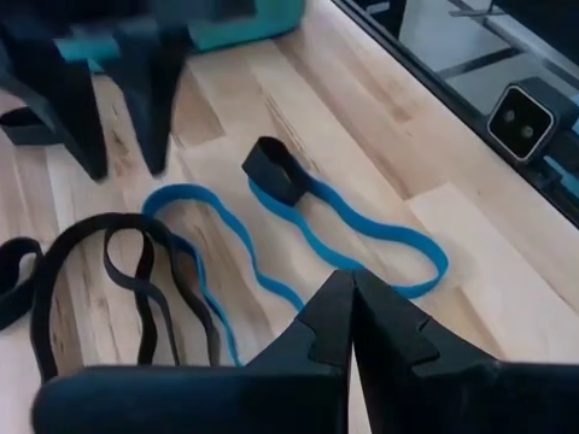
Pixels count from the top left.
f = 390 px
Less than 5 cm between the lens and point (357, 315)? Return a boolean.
False
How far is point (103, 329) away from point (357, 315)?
About 19.3 cm.
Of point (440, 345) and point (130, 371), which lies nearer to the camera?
Point (130, 371).
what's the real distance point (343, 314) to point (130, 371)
About 4.7 cm.
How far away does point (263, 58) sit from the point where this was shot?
About 38.3 cm.
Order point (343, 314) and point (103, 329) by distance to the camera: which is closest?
Point (343, 314).
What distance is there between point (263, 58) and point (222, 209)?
About 18.8 cm.
